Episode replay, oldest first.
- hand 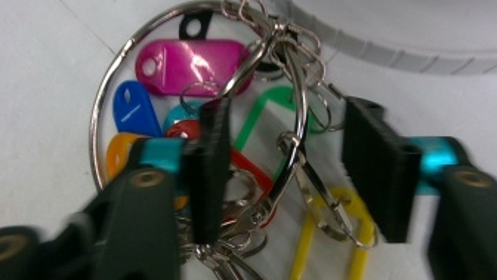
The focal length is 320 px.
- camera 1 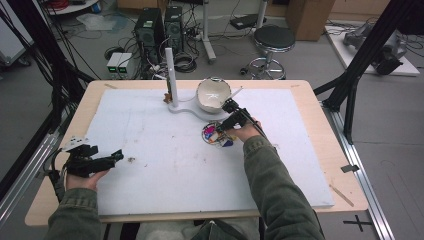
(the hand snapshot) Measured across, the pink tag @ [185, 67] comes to 21 mm.
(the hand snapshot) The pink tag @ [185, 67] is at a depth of 120 mm.
